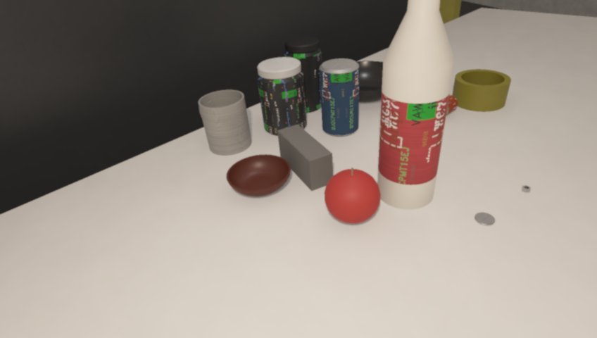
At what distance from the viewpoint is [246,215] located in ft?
1.65

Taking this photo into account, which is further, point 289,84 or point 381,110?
point 289,84

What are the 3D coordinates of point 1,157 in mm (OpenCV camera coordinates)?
(-574, -22, 717)

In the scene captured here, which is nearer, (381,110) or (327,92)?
(381,110)

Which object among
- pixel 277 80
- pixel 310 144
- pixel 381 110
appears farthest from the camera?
pixel 277 80

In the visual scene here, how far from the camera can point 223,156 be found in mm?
637

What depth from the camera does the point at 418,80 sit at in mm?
390

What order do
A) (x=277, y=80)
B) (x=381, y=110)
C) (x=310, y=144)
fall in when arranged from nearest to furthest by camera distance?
(x=381, y=110), (x=310, y=144), (x=277, y=80)

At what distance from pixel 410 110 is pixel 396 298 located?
200 millimetres

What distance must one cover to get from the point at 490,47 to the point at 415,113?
757 millimetres

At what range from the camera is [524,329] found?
0.34 meters

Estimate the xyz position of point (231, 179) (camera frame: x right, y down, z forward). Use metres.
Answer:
(-0.098, 0.015, 0.547)

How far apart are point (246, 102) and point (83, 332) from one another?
0.80 metres

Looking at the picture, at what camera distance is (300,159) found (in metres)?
0.54

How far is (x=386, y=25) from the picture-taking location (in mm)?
1409

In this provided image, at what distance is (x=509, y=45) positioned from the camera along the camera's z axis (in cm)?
100.6

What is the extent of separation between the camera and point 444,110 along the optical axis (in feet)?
1.38

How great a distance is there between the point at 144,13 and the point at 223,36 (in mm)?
205

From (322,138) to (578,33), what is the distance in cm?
89.8

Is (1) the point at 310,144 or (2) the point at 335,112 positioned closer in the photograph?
(1) the point at 310,144

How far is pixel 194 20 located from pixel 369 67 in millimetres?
428

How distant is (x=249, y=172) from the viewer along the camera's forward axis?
57.5 centimetres

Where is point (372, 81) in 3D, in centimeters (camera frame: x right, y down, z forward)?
(16.8, -19.9, 84.2)
